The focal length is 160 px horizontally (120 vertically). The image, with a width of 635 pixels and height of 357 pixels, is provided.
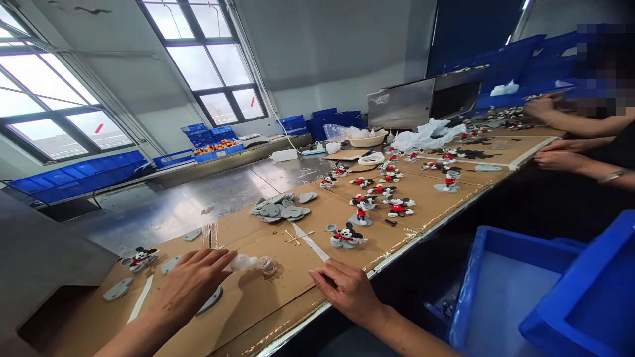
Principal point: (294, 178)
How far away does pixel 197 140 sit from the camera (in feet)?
8.729

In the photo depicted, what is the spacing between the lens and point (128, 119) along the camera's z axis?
7.957 ft

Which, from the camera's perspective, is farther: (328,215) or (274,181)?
(274,181)

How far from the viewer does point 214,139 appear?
2.772m

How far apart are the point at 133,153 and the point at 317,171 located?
5.261 ft

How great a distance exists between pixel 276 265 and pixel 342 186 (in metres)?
0.393

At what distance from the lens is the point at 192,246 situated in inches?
18.21

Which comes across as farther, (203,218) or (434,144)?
(434,144)

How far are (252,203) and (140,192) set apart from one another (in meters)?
1.102

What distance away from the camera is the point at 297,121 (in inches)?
131.56

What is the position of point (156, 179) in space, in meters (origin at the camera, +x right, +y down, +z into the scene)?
(-1.131, 0.015, 1.272)

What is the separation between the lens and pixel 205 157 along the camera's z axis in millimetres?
1238

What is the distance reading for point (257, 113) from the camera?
3196mm

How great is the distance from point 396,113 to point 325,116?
263.6cm

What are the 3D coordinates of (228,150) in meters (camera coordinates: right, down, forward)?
(-0.530, -0.306, 1.262)

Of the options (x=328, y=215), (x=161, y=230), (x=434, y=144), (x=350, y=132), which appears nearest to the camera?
(x=328, y=215)

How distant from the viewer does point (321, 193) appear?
0.559m

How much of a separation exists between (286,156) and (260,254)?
2.759ft

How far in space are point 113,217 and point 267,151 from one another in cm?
141.9

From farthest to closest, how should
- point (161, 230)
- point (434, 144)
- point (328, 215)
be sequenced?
point (434, 144) → point (161, 230) → point (328, 215)

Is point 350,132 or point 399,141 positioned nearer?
point 399,141

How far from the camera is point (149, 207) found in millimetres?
1200

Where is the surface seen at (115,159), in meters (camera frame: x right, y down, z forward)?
(-1.404, -0.197, 1.220)
